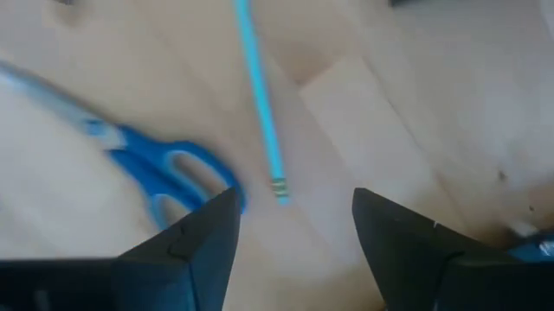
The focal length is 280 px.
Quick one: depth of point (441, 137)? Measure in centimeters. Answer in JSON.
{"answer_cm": 18.1}
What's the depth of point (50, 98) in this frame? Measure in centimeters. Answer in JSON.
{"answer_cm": 18.7}
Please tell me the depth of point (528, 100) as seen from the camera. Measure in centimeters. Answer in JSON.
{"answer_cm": 17.1}
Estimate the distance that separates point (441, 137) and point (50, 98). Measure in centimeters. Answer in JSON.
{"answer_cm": 26.0}
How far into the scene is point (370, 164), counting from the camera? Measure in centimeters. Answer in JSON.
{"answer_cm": 18.9}
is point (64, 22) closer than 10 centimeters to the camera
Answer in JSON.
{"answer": false}
